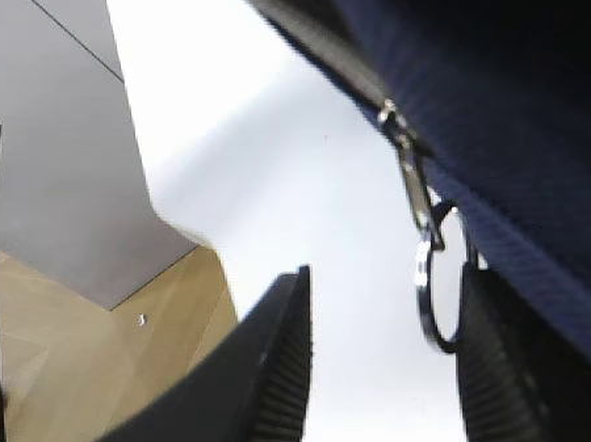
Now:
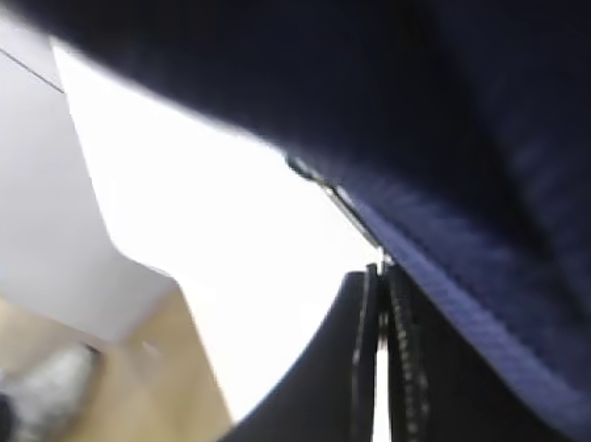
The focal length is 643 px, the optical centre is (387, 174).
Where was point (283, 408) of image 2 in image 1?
on the gripper
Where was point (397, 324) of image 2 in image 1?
on the gripper
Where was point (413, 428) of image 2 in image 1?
on the gripper
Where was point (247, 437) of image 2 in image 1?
on the gripper
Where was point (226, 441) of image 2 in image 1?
on the gripper
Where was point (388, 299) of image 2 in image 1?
on the gripper
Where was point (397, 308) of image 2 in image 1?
on the gripper
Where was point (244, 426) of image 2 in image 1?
on the gripper
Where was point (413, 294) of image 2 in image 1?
on the gripper
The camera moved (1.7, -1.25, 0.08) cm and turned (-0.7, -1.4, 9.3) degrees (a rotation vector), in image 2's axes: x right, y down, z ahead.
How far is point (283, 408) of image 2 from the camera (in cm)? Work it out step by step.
In image 1: it moves with the camera, so can't triangulate
Estimated depth ≈ 7.4 cm
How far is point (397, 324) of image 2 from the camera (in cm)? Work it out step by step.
In image 1: it moves with the camera, so can't triangulate
Estimated depth ≈ 9.5 cm
